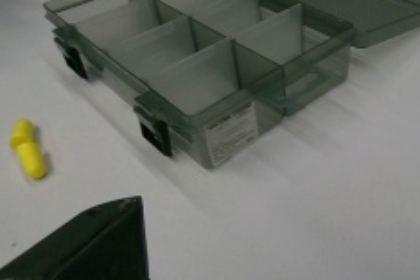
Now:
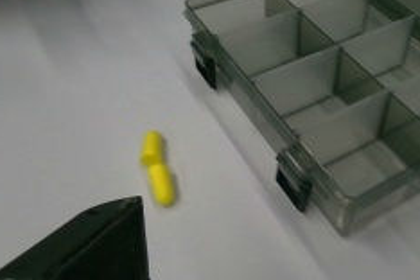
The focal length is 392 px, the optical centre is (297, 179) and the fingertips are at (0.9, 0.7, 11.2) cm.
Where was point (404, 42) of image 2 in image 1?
[256, 11]
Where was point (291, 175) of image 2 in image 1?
[147, 120]
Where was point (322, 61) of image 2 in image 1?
[174, 31]
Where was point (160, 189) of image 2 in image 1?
[30, 163]
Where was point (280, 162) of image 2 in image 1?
[139, 114]
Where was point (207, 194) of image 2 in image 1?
[80, 163]
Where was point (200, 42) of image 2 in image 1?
[61, 35]
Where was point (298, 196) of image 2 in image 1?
[158, 139]
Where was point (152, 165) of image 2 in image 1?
[19, 145]
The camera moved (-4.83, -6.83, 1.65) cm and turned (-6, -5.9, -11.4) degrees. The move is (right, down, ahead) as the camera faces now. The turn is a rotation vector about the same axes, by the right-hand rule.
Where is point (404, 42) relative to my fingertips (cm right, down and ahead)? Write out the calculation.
In image 1: (256, 11)
Lens distortion: small
With the camera's turn undone = (256, 11) rotated by (6, 5.9, 11.4) degrees = (335, -41)
Disparity in y = -41 - 42 = -83 px
Pixels from centre = -41 - 179 = -220 px
Depth = (focal length × move down - pixels from centre × move ahead) / disparity = (392 × (-6.83) - (-220) × 1.65) / (-83) = (-2677.36 - (-363)) / (-83) = -2314.36 / (-83) = 27.9 cm
Right of the camera = (x - centre x) × depth / focal length = (404 - 297) × 27.9 / 392 = 7.6 cm
Down from the camera = (y - centre y) × depth / focal length = (42 - 179) × 27.9 / 392 = -9.8 cm
From the fingertips = (right, down, depth) - fingertips = (7.6, -9.8, 27.9) - (0.9, 0.7, 11.2) = (6.7, -10.5, 16.7) cm
Between the fingers? no
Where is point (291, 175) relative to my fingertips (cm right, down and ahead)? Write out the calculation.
In image 1: (147, 120)
Lens distortion: small
With the camera's turn undone = (147, 120) rotated by (6, 5.9, 11.4) degrees = (207, 55)
Disparity in y = 55 - 175 = -120 px
Pixels from centre = 55 - 179 = -124 px
Depth = (focal length × move down - pixels from centre × move ahead) / disparity = (392 × (-6.83) - (-124) × 1.65) / (-120) = (-2677.36 - (-204.6)) / (-120) = -2472.76 / (-120) = 20.6 cm
Right of the camera = (x - centre x) × depth / focal length = (291 - 297) × 20.6 / 392 = -0.3 cm
Down from the camera = (y - centre y) × depth / focal length = (175 - 179) × 20.6 / 392 = -0.2 cm
From the fingertips = (right, down, depth) - fingertips = (-0.3, -0.2, 20.6) - (0.9, 0.7, 11.2) = (-1.2, -0.9, 9.4) cm
Between the fingers? no
